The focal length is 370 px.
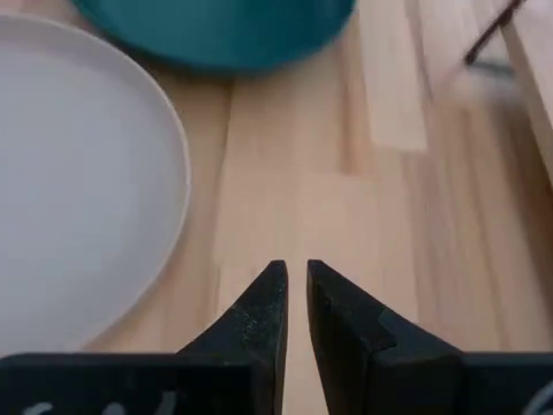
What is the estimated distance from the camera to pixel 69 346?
15.6 cm

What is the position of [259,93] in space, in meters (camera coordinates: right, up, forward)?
(-0.011, 0.073, 0.242)

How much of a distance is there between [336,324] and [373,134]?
0.194 m

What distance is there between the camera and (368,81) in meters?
0.271

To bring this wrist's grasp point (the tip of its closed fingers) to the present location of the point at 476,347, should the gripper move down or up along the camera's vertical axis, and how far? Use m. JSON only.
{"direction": "down", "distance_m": 0.056}

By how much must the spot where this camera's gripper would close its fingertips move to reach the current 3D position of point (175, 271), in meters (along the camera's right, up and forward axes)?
(-0.056, -0.012, 0.072)

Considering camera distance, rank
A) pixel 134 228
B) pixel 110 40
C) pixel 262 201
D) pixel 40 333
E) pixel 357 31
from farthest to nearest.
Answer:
pixel 357 31 > pixel 110 40 > pixel 262 201 > pixel 134 228 > pixel 40 333

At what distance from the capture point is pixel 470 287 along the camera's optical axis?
216mm

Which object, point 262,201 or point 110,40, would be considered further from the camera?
point 110,40

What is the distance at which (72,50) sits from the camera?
0.223 metres

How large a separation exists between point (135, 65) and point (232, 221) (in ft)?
0.368

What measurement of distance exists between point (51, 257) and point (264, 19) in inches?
8.28

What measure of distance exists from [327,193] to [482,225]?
10.2 cm

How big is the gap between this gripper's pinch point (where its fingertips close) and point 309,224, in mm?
101

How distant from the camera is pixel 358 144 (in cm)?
24.3

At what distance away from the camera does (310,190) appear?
219 millimetres

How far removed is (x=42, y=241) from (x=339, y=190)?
15.9 centimetres

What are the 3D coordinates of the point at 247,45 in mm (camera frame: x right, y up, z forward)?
(-20, 111, 255)

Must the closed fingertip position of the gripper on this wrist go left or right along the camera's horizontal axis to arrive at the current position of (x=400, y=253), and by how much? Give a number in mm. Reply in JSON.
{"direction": "right", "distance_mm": 64}

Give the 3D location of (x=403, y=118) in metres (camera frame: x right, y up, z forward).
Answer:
(0.089, 0.062, 0.263)

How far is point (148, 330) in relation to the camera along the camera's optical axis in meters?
0.166

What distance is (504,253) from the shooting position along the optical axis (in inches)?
9.13

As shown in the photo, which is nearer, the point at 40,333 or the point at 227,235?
the point at 40,333

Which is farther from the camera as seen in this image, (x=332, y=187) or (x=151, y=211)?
(x=332, y=187)

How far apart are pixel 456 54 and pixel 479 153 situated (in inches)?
3.84

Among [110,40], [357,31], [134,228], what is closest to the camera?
[134,228]

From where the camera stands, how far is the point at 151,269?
0.178 meters
